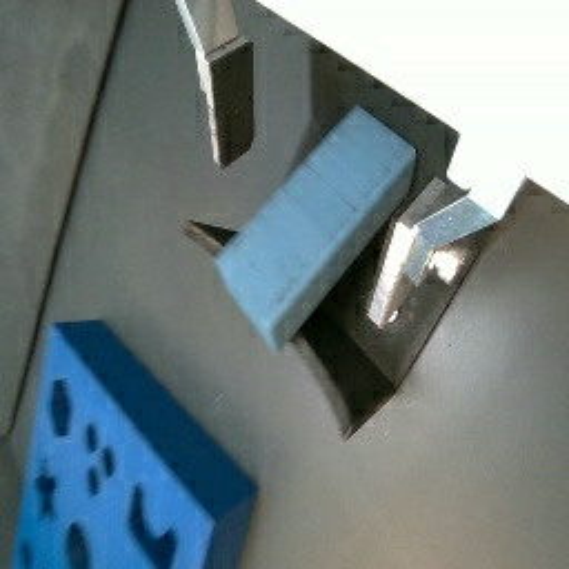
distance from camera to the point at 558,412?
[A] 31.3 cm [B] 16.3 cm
[B] 16.3 cm
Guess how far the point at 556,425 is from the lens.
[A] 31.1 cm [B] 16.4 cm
[B] 16.4 cm
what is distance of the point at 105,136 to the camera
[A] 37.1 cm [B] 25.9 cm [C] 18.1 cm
[A] 37.1 cm
